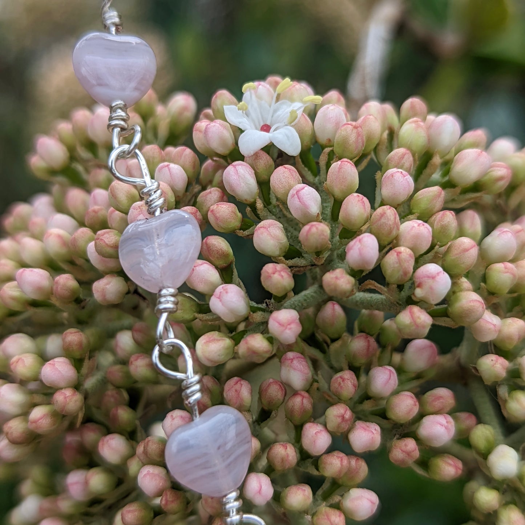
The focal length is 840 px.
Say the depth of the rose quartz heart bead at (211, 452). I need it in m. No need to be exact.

Its depth is about 0.09 metres.

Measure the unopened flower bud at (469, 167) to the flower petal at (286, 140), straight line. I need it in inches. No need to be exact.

Roughly 1 inch in a straight line.

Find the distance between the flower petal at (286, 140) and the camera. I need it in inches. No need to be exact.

Close to 4 inches.

